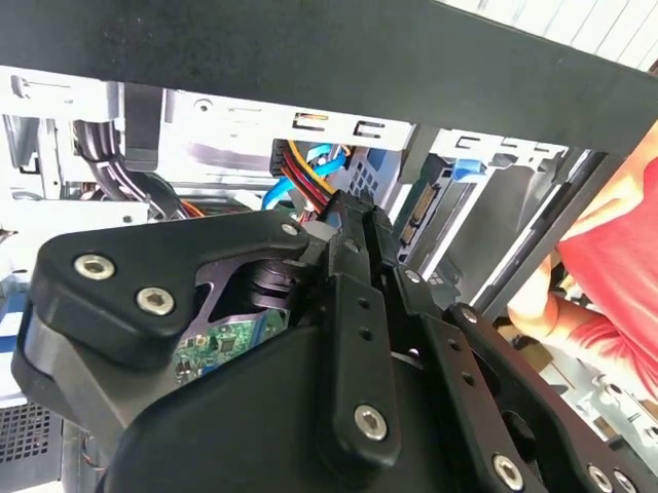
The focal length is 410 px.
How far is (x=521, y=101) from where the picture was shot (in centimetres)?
15.1

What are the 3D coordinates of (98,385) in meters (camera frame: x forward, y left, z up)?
(0.065, 0.037, -0.023)

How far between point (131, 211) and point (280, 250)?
5.8 centimetres

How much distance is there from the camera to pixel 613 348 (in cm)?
69.3

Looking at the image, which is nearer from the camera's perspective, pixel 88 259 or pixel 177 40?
pixel 88 259

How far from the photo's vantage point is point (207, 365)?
1.512 feet

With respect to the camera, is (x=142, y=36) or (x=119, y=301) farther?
(x=142, y=36)

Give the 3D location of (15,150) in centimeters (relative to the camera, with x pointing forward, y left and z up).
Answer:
(11.2, 8.7, 2.6)

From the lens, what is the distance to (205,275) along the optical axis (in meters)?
0.09

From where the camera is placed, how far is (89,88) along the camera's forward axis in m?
0.10

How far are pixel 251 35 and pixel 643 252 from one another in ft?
2.40

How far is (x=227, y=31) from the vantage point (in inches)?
3.88

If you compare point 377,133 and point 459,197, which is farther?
point 459,197

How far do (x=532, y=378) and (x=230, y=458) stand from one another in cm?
8.2

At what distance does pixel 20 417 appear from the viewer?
0.835ft

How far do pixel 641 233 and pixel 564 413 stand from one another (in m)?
0.68

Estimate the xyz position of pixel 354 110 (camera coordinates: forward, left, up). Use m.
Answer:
(0.127, -0.008, 0.042)

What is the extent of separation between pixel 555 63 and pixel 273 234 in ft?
0.39

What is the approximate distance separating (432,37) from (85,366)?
12.1 centimetres

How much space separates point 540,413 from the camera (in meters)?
0.10

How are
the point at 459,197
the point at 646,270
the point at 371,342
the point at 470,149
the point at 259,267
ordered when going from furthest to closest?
1. the point at 646,270
2. the point at 459,197
3. the point at 470,149
4. the point at 259,267
5. the point at 371,342

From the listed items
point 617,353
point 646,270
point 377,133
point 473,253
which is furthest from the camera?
point 617,353

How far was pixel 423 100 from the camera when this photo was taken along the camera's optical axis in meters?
0.13
